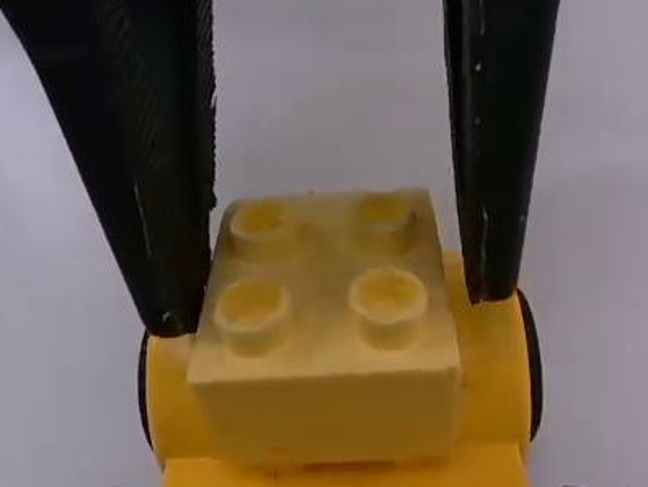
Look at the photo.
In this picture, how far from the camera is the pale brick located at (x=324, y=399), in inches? Approximately 3.1 in.
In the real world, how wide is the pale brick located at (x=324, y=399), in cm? Approximately 3.2 cm.
